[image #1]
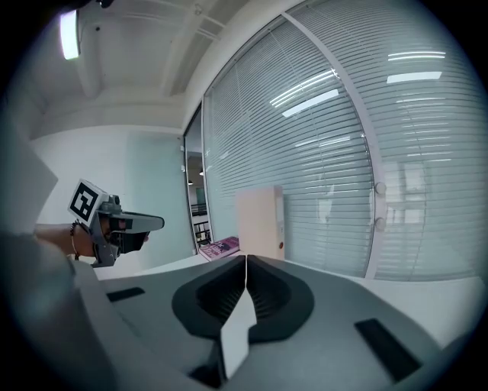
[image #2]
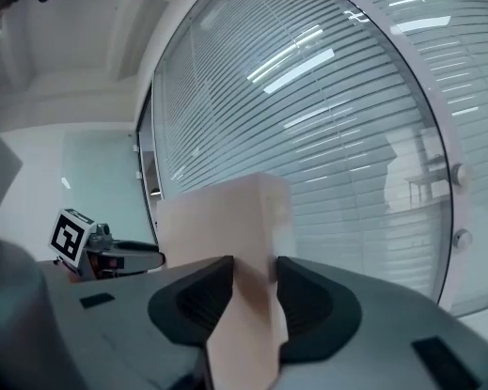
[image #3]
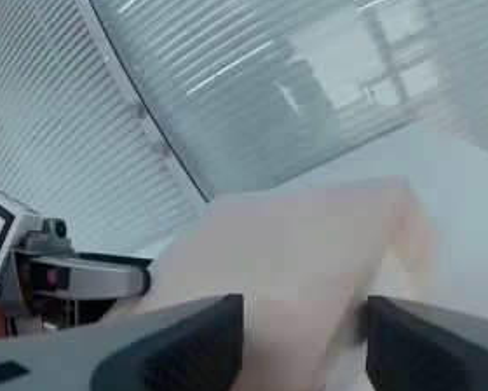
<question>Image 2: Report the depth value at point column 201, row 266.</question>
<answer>around 3.4 inches</answer>
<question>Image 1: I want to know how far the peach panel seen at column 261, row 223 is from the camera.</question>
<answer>around 18.6 inches</answer>
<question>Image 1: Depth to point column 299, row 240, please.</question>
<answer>around 17.2 inches</answer>
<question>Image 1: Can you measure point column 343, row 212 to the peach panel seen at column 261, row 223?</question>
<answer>around 12.1 inches</answer>
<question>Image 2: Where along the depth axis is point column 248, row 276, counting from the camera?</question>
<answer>around 4.3 inches</answer>
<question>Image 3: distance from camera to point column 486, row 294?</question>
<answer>around 5.4 inches</answer>
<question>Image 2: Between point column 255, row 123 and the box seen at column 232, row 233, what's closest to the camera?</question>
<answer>the box seen at column 232, row 233</answer>
